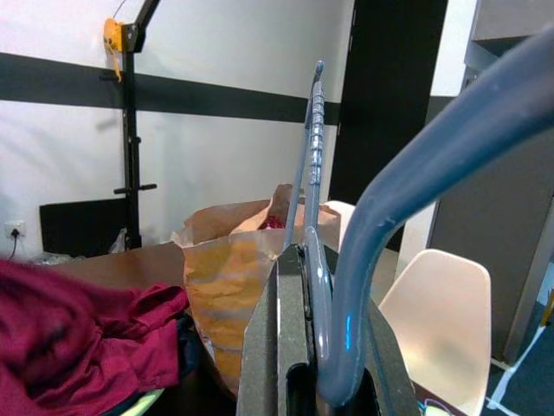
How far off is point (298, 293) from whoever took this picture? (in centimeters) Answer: Approximately 8.0 cm
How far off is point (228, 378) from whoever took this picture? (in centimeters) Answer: Approximately 46.1 cm
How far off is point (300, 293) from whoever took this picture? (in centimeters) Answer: Approximately 8.0 cm
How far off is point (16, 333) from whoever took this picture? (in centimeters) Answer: Approximately 38.8 cm
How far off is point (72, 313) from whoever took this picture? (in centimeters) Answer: Approximately 44.6 cm
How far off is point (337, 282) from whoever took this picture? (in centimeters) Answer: Approximately 6.1 cm
